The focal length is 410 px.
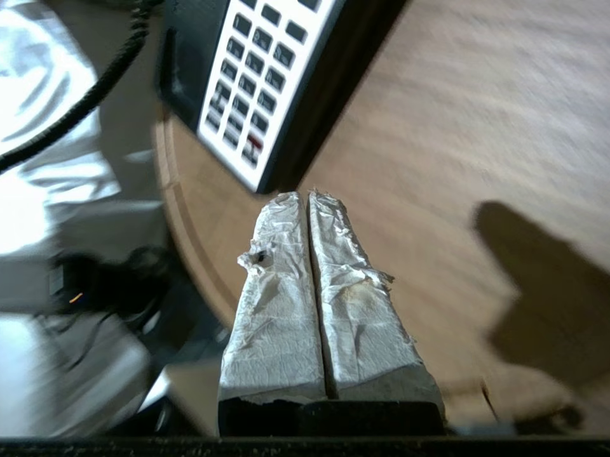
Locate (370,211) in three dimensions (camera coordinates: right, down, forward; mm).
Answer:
(38, -10, 254)

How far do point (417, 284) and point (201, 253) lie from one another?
7.74 inches

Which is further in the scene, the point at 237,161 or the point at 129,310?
the point at 129,310

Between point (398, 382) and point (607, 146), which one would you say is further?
point (607, 146)

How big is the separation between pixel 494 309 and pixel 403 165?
8.9 cm

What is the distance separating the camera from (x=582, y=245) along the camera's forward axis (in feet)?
0.62

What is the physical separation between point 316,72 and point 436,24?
64 mm

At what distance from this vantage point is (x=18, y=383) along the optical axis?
81.8cm

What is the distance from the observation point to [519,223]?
8.03 inches

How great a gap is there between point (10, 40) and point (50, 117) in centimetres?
11.0

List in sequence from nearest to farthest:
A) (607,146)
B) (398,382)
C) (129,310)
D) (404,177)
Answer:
(398,382) < (607,146) < (404,177) < (129,310)

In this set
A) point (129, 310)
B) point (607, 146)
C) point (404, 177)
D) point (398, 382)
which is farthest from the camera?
point (129, 310)

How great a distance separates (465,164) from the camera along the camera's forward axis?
215 millimetres

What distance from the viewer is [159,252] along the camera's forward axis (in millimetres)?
710

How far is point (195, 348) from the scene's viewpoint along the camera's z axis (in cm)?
61.1

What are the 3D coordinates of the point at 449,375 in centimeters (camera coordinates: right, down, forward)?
(8.1, 8.4, 23.8)

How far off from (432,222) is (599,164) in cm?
7.7

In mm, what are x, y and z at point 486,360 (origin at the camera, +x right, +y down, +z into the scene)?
(95, 70, 224)

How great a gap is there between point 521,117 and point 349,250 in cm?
14.4

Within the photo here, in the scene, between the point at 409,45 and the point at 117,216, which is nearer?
the point at 409,45

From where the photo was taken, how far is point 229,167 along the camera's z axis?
290 mm

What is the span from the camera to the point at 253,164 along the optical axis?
0.27 metres

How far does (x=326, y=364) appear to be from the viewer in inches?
2.93
